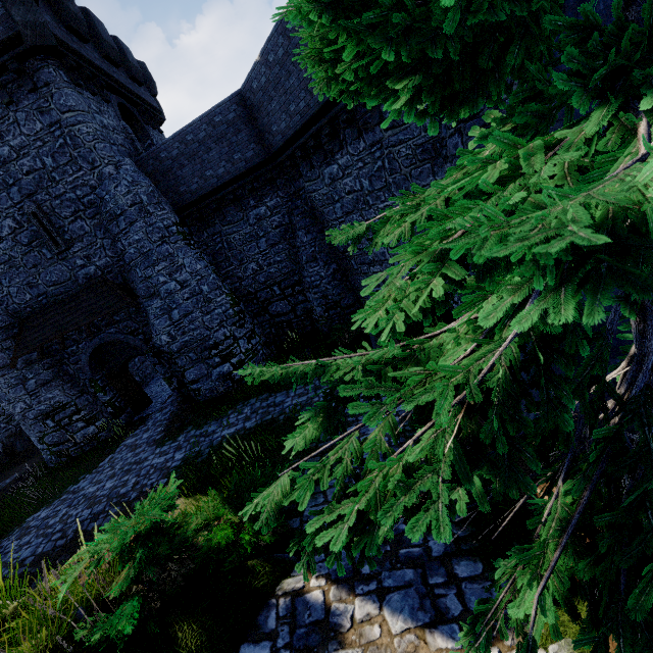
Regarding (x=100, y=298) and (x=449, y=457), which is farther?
(x=100, y=298)

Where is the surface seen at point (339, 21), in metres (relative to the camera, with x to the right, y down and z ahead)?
(0.09, -2.04, 2.19)

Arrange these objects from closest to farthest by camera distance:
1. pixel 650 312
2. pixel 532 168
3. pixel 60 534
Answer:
pixel 532 168, pixel 650 312, pixel 60 534

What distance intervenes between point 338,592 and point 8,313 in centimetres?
1777

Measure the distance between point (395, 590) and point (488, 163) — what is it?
4309 millimetres

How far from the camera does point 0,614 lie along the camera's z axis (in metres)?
4.30

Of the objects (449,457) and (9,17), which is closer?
(449,457)

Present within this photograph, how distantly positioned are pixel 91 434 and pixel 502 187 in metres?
19.4

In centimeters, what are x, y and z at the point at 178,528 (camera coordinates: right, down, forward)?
(-201, 273, 442)

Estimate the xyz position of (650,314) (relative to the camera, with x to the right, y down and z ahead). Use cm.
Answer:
(219, -8, 220)

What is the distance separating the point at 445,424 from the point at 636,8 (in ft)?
8.62

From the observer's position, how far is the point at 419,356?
2.59 metres

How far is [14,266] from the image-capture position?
1367cm

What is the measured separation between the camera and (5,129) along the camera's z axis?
12.1 meters

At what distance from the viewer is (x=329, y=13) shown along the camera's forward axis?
1.84 m

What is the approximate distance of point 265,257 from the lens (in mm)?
16016

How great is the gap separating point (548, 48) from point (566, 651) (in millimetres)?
4903

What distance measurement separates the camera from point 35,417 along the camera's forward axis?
48.6 feet

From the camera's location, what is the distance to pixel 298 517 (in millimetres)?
5195

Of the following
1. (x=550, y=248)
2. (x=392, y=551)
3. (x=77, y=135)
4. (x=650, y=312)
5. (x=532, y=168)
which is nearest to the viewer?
(x=550, y=248)

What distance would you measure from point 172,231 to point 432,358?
1402cm

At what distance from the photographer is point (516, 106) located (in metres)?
2.64

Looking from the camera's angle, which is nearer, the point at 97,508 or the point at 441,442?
the point at 441,442
